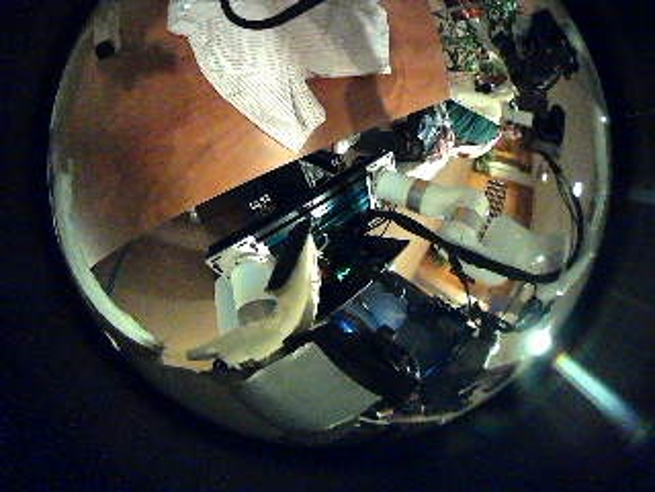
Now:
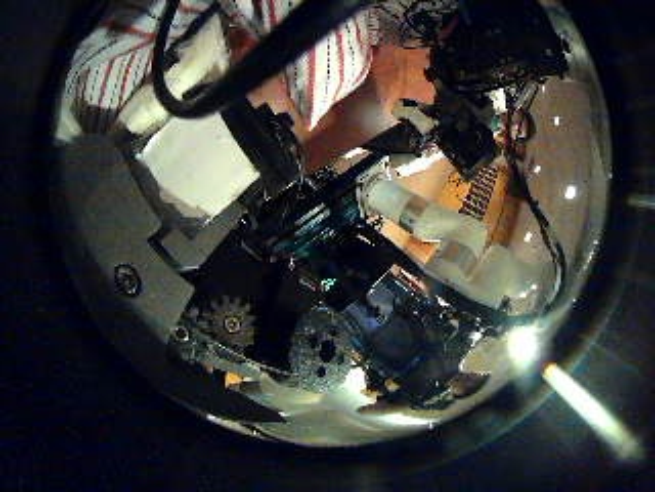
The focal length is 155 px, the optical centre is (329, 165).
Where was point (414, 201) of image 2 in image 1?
[417, 184]
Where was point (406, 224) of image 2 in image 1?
[413, 205]
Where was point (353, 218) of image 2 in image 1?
[364, 208]
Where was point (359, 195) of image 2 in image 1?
[369, 184]
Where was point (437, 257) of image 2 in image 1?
[445, 223]
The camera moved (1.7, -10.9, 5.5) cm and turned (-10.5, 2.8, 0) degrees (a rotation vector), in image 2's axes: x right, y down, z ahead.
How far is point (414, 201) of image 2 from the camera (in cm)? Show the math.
Same point in image 1: (417, 184)
Lens distortion: too large to triangulate
Depth by eye ≈ 33.0 cm
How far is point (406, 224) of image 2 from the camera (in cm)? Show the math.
Same point in image 1: (413, 205)
Lens distortion: too large to triangulate
Depth by eye ≈ 32.5 cm
